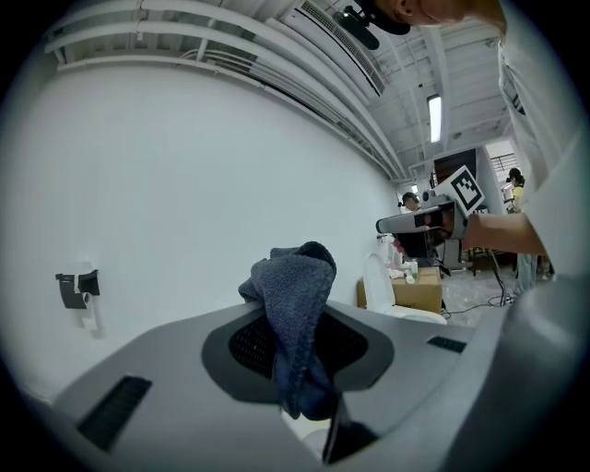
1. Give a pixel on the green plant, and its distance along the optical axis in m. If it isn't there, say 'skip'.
skip
2. The spot at pixel (345,196) — depth in m? Tell me briefly.
Estimated at 1.440 m.
3. Give a pixel on the cloth, and its distance along the optical axis in m. If it isn't there, say 'skip'.
(298,318), 0.076 m
